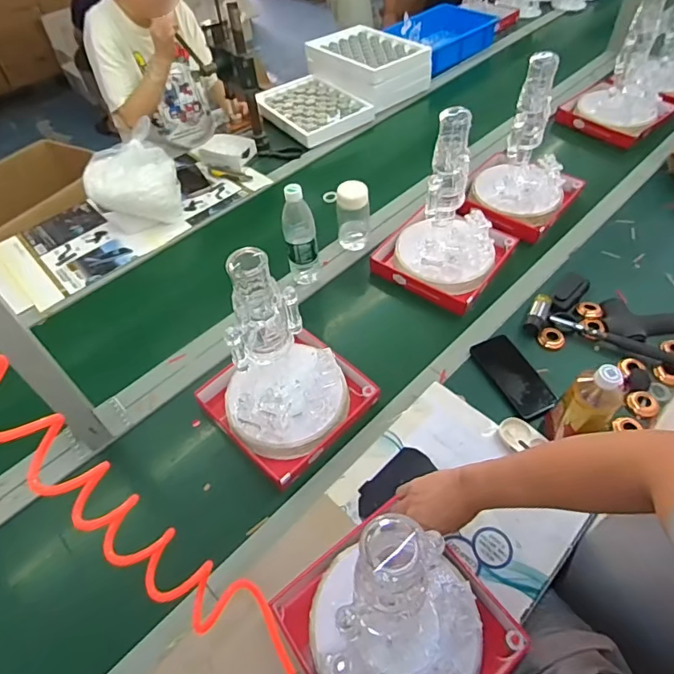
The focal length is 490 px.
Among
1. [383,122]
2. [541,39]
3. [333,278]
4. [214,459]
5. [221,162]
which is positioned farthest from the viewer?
[541,39]

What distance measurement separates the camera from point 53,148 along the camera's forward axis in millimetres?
1477

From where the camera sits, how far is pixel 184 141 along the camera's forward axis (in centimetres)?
150.1

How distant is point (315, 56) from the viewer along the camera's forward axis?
1.424m

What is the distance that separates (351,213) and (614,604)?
0.778m

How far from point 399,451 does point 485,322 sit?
0.287m

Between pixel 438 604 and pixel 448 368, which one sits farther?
pixel 448 368

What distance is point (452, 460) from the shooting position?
2.528 ft

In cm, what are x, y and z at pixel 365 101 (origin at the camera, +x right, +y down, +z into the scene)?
(7.9, -65.8, 133.9)

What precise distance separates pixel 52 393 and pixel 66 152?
1150mm

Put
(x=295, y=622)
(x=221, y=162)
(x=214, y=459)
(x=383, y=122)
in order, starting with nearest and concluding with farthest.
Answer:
(x=295, y=622), (x=214, y=459), (x=221, y=162), (x=383, y=122)

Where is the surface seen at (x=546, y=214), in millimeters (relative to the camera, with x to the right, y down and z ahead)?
(452, -266, 1052)

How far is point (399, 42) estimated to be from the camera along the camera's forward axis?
1.386 m

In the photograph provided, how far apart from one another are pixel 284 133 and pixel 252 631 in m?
1.154

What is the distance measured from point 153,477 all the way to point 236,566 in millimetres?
215

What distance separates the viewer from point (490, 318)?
889 millimetres

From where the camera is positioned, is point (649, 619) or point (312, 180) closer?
point (649, 619)

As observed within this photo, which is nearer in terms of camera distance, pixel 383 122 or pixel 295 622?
pixel 295 622

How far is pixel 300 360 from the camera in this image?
815mm

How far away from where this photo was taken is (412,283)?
97.7 centimetres

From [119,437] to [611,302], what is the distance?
92.0 cm

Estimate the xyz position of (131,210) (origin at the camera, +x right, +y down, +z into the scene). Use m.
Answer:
(-0.467, -0.287, 1.089)

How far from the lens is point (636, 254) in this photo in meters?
1.016
